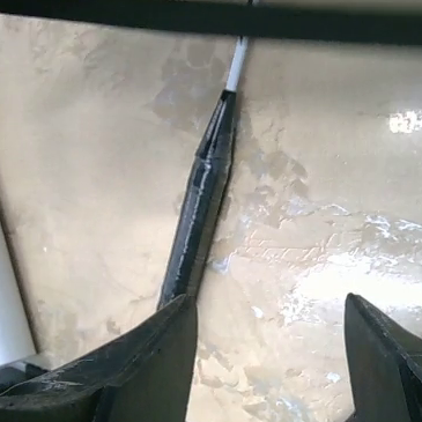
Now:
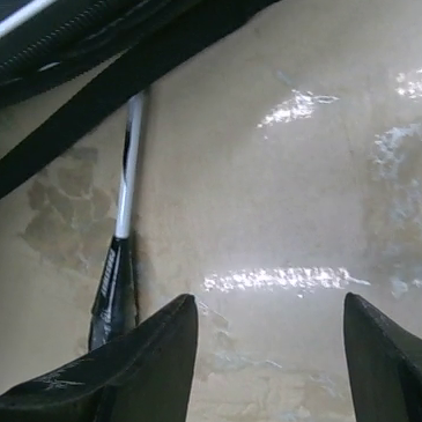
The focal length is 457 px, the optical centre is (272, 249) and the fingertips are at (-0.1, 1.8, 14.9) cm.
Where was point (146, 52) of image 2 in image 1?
out of view
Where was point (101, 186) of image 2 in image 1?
[220, 56]
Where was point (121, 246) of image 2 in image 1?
[229, 98]
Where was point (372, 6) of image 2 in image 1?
out of view
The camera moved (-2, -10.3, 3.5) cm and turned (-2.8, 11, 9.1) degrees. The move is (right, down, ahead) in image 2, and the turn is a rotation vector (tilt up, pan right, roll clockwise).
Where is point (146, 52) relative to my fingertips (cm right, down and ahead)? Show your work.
In image 1: out of view, so can't triangulate
Depth by eye ~ 22.2 cm
Right of the camera ~ -6.2 cm
Down from the camera ~ -9.7 cm
Offset = (right, down, depth) - fingertips = (-6.2, -9.7, 22.2) - (-0.1, 1.8, 14.9) = (-6.1, -11.5, 7.3) cm
Would the fingertips close on that exact spot? no
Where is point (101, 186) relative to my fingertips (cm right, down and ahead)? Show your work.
In image 1: (220, 56)
Lens distortion: small
Corrected for the turn = (220, 56) rotated by (2.8, -11, -9.1) degrees = (91, 38)
Shift in y = 38 - 186 = -148 px
Pixels from centre = 38 - 249 = -211 px
Depth = (focal length * move down - pixels from centre * move ahead) / shift = (457 * (-10.3) - (-211) * 3.5) / (-148) = (-4707.1 - (-738.5)) / (-148) = -3968.6 / (-148) = 26.8 cm
Right of the camera = (x - centre x) * depth / focal length = (101 - 272) * 26.8 / 457 = -10.0 cm
Down from the camera = (y - centre y) * depth / focal length = (186 - 249) * 26.8 / 457 = -3.7 cm
Offset = (right, down, depth) - fingertips = (-10.0, -3.7, 26.8) - (-0.1, 1.8, 14.9) = (-9.9, -5.5, 11.9) cm
Would the fingertips close on that exact spot? no
